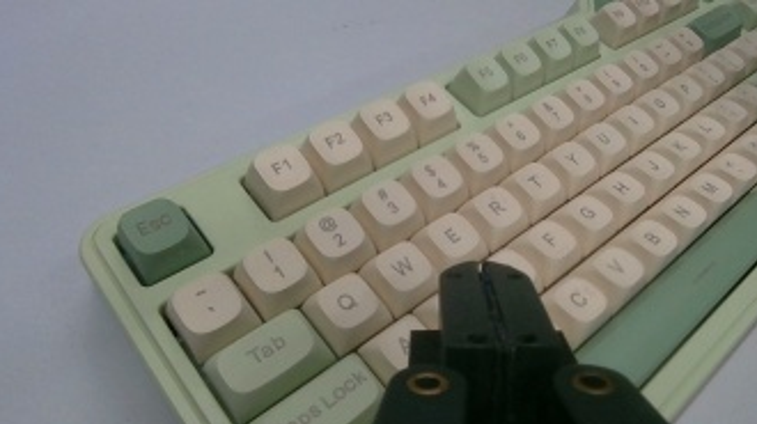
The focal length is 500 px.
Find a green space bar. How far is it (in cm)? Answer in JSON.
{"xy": [638, 340], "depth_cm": 13.7}
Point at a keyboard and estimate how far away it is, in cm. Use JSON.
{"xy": [613, 159], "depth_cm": 17.8}
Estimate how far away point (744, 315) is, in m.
0.153
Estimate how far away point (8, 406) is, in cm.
13.6
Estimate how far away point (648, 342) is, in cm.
13.7
